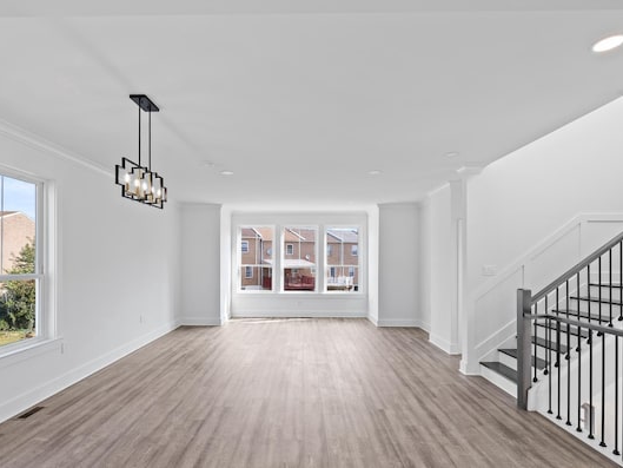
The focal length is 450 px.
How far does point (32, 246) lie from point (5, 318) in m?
0.77

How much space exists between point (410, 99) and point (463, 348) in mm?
3547

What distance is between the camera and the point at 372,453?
329cm

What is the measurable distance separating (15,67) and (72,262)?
2.84 m

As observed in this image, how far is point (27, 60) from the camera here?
2.51m

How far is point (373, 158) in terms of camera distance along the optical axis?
200 inches

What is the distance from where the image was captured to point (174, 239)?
886cm

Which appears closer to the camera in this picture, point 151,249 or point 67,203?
point 67,203

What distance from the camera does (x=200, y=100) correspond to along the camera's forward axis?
317cm

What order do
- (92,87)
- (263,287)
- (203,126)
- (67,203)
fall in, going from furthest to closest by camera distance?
(263,287)
(67,203)
(203,126)
(92,87)

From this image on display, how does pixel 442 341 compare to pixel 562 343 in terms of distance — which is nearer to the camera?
pixel 562 343

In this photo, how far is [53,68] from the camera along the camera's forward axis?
2620mm

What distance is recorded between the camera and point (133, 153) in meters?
4.85

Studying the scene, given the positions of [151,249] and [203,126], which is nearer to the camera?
[203,126]

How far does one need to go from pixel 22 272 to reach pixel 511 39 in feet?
15.0

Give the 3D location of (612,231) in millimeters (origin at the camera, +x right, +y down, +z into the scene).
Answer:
(3605, -28, 5474)

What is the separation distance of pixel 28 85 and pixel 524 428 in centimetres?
452

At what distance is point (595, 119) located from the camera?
5.58m

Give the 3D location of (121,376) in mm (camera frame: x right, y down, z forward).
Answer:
(-2272, 1707, 5314)

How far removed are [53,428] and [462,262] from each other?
4.69 meters

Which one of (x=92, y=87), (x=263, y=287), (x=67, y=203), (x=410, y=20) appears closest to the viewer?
(x=410, y=20)

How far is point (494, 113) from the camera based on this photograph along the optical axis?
11.6 ft

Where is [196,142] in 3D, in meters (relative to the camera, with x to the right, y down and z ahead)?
(-1.12, -0.89, 4.32)
